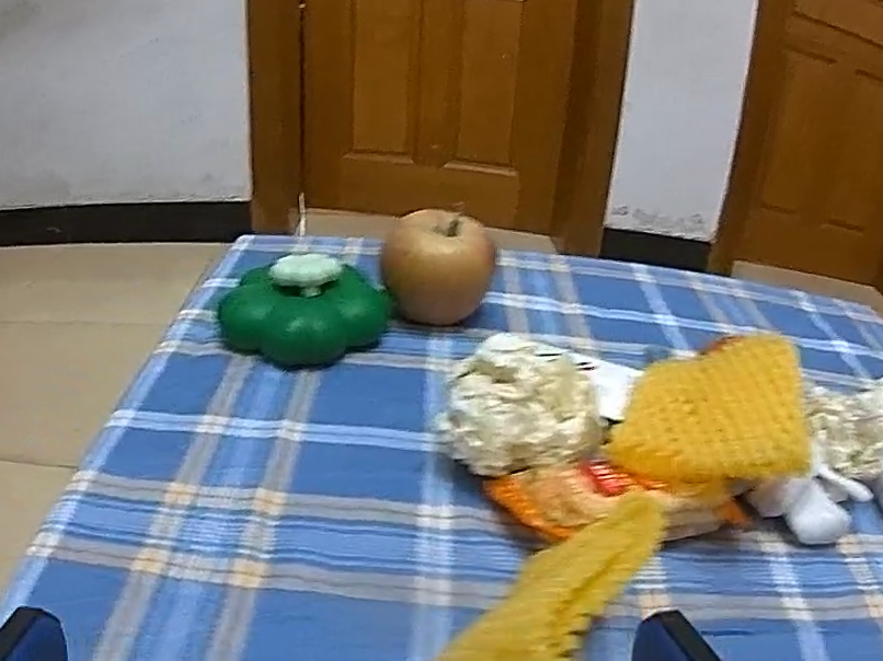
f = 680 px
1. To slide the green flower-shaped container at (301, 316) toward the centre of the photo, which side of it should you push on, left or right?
left
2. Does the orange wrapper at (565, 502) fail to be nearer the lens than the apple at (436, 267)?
no
